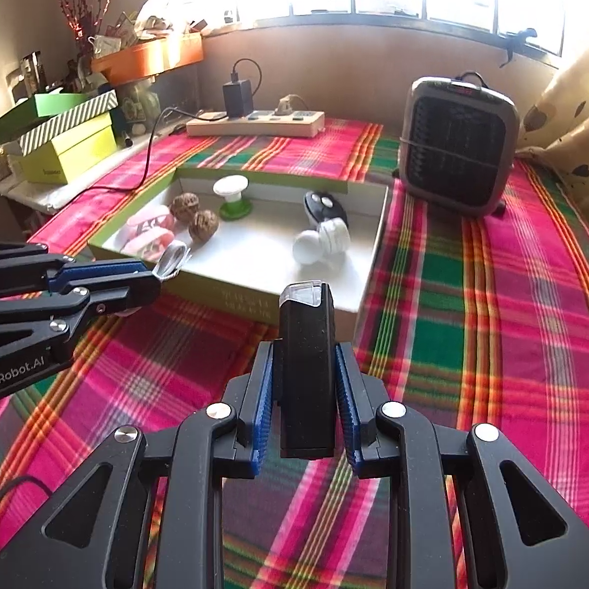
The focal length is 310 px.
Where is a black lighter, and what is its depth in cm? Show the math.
Pixel: (305, 346)
Endpoints: (273, 370), (334, 369)
Span in pixels = sqrt((334 - 273)^2 + (370 - 369)^2) = 61 px
Real span: about 2.1 cm
Distance = focal length * real span / span in pixels = 310 * 2.1 / 61 = 10.7 cm
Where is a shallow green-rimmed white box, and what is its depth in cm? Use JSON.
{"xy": [249, 248], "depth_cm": 26.1}
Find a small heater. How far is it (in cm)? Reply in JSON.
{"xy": [460, 129], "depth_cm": 23.5}
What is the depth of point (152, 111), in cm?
56.2
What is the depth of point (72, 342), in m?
0.094
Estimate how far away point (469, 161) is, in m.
0.246
